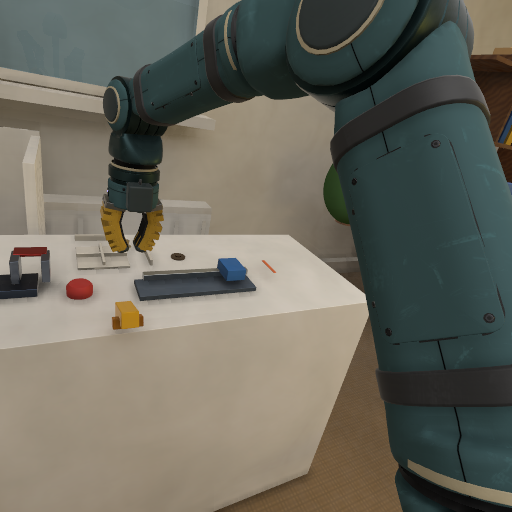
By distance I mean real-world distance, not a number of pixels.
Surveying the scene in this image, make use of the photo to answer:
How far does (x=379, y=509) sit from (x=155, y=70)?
173.2 cm

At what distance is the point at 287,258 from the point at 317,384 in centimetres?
46.3

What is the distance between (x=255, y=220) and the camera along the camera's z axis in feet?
9.398

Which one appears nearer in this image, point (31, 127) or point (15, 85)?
point (15, 85)

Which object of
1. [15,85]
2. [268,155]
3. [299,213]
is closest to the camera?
[15,85]

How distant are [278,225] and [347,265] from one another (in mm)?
951

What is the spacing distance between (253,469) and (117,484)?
505mm

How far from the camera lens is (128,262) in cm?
105.6

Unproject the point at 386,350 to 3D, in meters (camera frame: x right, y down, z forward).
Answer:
(0.067, 0.049, 0.181)

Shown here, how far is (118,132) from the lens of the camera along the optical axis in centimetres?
45.8

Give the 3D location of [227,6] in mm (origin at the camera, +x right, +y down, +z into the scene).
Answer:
(-169, -1483, 2088)

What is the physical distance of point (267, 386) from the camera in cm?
110.5

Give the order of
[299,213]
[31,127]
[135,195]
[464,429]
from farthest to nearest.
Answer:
[299,213], [31,127], [135,195], [464,429]

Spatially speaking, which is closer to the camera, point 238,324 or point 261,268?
point 238,324

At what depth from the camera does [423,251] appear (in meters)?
0.169

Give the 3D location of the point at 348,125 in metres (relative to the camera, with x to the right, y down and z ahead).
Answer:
(0.053, -0.075, 0.201)

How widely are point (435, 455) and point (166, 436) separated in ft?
3.303

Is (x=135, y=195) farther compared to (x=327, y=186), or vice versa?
(x=327, y=186)

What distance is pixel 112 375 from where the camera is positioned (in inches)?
32.24

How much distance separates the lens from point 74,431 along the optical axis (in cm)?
84.3

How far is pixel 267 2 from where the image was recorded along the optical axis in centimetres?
26.0

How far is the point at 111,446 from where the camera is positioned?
92.0 centimetres

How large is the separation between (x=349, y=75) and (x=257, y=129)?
245.8 cm
